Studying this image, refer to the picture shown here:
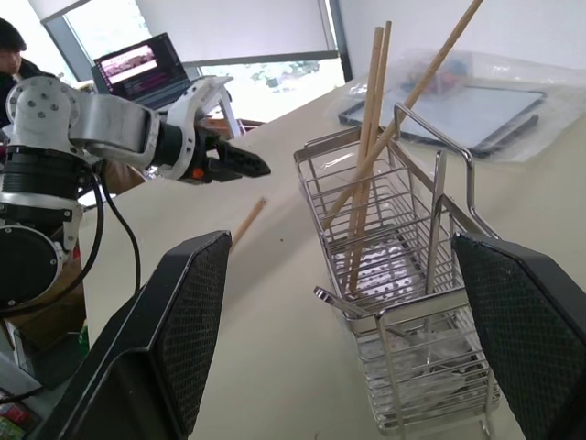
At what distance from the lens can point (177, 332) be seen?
0.206 ft

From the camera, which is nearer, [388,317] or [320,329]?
[388,317]

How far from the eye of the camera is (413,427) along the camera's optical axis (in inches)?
9.34

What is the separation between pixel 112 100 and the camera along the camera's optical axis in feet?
1.024

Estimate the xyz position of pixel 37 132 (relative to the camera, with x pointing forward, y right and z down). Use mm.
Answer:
(287, -201, -71)

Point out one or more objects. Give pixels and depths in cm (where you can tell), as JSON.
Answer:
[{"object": "metal spoon", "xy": [439, 215], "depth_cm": 21.2}, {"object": "laptop", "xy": [138, 67]}, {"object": "person", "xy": [14, 47]}]

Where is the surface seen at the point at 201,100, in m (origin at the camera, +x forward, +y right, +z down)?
(0.378, -0.091, -0.126)

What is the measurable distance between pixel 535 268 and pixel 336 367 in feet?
0.849

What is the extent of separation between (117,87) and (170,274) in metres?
1.604

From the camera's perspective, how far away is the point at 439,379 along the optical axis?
0.706 ft

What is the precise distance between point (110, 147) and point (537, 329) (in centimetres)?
32.8

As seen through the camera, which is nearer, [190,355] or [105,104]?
[190,355]

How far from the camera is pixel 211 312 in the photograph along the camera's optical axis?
0.266 feet

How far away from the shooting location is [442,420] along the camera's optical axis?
0.785ft

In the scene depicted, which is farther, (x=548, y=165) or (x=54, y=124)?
(x=548, y=165)

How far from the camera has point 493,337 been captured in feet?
0.262

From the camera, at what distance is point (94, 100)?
1.010ft

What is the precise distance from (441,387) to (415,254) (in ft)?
0.525
